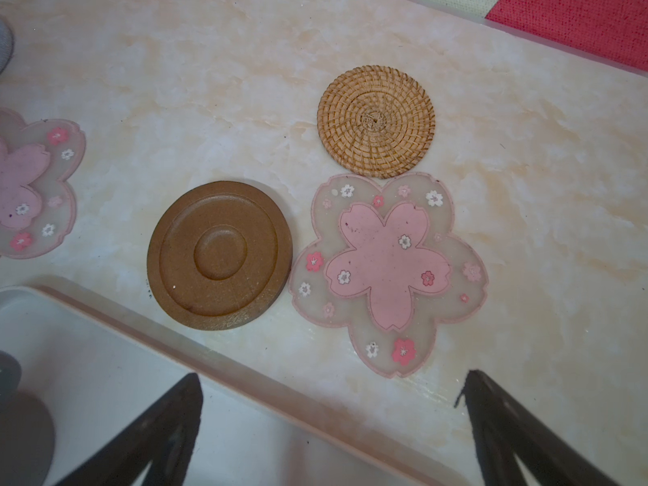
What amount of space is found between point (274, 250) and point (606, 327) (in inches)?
10.25

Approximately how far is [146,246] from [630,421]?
0.379 m

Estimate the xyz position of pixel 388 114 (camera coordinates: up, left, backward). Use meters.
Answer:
(0.112, -0.060, -0.250)

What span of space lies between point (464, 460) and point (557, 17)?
41.1 centimetres

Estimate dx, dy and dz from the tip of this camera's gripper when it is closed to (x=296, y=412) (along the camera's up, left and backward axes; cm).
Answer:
(-6.2, 2.2, -9.7)

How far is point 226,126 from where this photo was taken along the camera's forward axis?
9.90 inches

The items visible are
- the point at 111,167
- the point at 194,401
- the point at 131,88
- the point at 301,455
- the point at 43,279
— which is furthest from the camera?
the point at 131,88

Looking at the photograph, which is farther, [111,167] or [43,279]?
[111,167]

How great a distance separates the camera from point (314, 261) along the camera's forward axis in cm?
21.9

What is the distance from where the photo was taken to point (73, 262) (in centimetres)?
22.1

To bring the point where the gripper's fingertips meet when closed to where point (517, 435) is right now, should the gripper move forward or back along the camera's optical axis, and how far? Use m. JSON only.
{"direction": "back", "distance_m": 0.022}

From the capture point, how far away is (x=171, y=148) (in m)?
0.246

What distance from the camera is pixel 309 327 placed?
20.8 cm

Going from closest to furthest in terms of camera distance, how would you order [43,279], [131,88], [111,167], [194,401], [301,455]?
1. [194,401]
2. [301,455]
3. [43,279]
4. [111,167]
5. [131,88]

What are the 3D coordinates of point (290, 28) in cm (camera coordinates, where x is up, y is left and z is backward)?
(21.1, 3.5, -28.2)

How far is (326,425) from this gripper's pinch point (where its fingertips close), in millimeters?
118

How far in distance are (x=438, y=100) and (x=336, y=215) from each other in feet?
0.490

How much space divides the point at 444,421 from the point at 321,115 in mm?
248

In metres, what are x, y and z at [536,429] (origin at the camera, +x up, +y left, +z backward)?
(-0.045, -0.055, -0.070)

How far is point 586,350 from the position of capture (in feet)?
0.658

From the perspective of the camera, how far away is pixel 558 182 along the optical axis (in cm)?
23.6

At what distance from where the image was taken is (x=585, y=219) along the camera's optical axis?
0.227m

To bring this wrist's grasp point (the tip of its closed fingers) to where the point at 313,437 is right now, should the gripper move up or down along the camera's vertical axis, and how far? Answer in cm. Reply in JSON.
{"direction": "down", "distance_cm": 7.4}

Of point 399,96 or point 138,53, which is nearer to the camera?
point 399,96

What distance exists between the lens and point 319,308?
0.694 ft

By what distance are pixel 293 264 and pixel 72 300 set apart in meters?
0.169

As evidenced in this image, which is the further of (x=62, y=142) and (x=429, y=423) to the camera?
(x=62, y=142)
